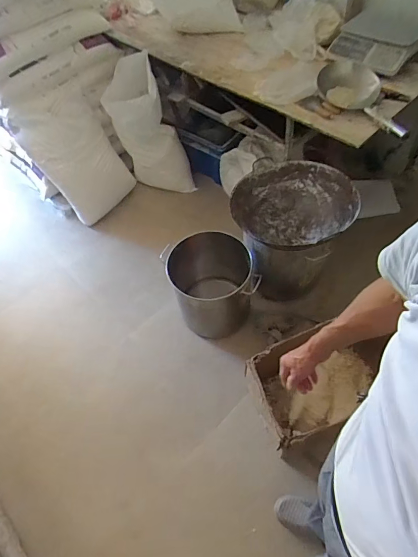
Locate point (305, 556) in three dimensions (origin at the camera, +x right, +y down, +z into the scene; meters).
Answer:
(0.357, 1.027, 1.420)

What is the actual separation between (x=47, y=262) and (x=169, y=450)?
1.28m

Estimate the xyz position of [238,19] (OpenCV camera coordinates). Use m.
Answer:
(0.183, -1.599, 2.375)

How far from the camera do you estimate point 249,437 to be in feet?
5.70

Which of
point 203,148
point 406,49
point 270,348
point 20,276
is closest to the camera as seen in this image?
point 270,348

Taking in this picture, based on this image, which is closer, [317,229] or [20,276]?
[317,229]

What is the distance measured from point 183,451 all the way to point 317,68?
1858 mm

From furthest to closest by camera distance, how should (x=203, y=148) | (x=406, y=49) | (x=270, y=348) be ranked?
(x=203, y=148) → (x=406, y=49) → (x=270, y=348)

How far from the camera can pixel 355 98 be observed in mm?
1593

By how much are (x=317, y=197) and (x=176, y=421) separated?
50.81 inches

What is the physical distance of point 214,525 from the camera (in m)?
1.54

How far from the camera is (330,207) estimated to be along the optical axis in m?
1.85

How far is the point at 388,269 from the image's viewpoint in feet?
1.42

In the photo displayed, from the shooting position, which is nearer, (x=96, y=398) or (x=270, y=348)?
(x=270, y=348)

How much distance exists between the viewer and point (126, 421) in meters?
1.81

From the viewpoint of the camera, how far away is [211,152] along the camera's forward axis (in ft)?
8.22

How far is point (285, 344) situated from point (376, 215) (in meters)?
1.47

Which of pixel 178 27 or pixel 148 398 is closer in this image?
pixel 148 398

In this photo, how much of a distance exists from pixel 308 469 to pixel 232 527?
0.39m

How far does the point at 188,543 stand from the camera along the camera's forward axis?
4.943ft

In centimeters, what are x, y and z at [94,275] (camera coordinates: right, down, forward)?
(-68.0, -1.7, 228.7)

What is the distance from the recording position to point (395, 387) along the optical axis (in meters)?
0.33

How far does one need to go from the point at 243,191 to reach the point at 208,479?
4.292 ft
